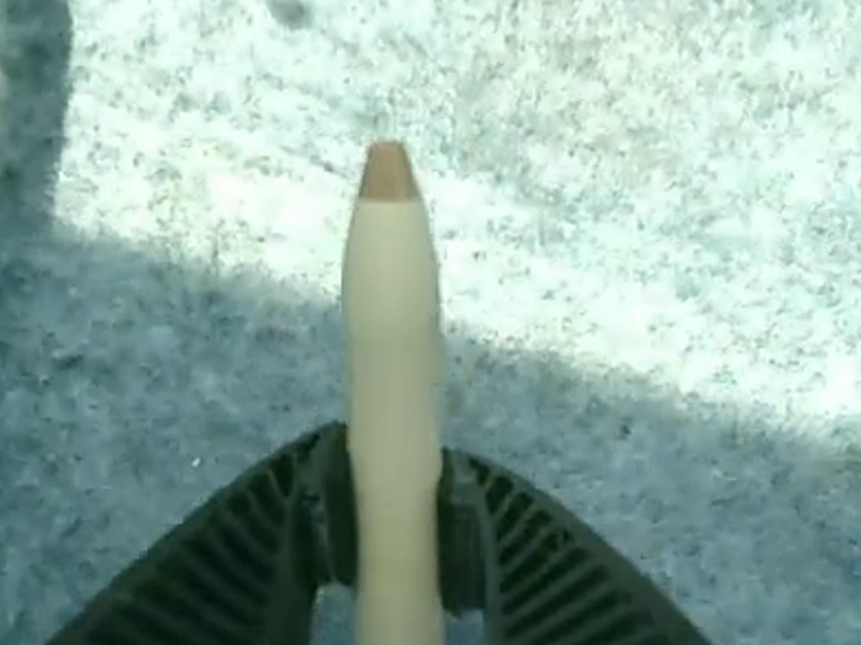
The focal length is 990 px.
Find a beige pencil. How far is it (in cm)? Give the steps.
Location: (388, 322)
Edge pixels: (353, 474), (439, 472)
Span in pixels = sqrt((439 - 353)^2 + (474 - 472)^2) = 86 px
Real span: about 1.0 cm
Distance from the camera = focal length * real span / span in pixels = 990 * 1.0 / 86 = 11.5 cm
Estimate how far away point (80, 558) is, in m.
0.171
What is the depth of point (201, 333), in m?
0.172
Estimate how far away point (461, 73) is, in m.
0.173
